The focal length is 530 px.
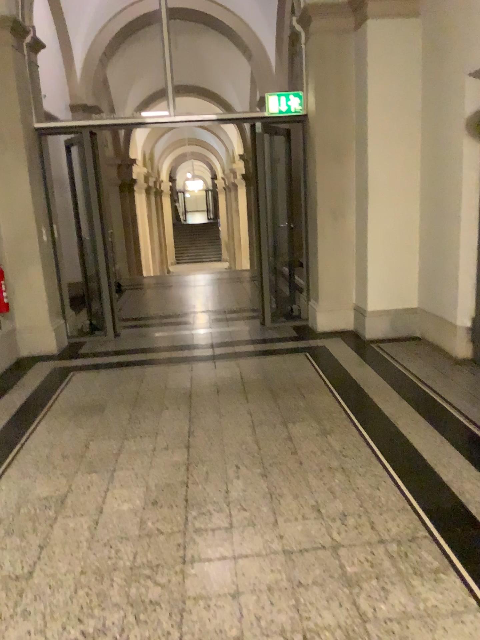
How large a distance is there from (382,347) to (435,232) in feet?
3.59

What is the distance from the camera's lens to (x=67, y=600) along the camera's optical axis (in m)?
1.93

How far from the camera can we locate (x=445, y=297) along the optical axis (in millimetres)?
4430

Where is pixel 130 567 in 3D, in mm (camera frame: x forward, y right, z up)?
(2082, -435, -978)

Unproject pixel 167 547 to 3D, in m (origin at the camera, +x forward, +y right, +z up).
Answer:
(2.19, -0.30, -0.95)

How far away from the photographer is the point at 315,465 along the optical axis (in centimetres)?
280

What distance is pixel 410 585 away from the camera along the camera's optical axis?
191 centimetres

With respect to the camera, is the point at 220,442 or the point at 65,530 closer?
the point at 65,530

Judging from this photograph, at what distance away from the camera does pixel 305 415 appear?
136 inches

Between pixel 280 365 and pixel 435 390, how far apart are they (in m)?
1.31

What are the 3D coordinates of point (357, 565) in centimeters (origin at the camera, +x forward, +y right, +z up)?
(203, 45, -94)

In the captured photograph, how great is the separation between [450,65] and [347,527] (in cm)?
354

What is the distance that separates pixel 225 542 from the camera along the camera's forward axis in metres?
2.20

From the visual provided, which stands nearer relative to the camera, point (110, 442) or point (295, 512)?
point (295, 512)

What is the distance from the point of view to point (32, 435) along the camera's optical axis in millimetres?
3383

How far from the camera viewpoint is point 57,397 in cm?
403

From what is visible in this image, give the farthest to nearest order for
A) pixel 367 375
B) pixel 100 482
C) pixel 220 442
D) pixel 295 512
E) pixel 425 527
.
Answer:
pixel 367 375 > pixel 220 442 > pixel 100 482 > pixel 295 512 > pixel 425 527

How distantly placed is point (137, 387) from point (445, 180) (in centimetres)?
295

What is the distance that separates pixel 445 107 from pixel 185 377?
298 centimetres

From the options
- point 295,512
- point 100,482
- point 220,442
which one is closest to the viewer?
point 295,512

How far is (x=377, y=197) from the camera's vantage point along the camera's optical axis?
4.94 metres

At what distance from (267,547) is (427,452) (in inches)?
44.6
